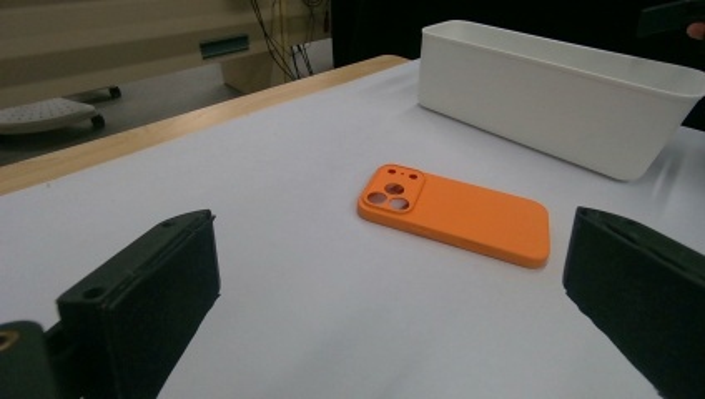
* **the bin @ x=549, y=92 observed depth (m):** 0.36
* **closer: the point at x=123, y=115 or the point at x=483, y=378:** point at x=483, y=378
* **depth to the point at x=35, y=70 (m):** 1.05
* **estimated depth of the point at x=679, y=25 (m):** 0.34
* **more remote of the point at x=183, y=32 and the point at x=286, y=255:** point at x=183, y=32
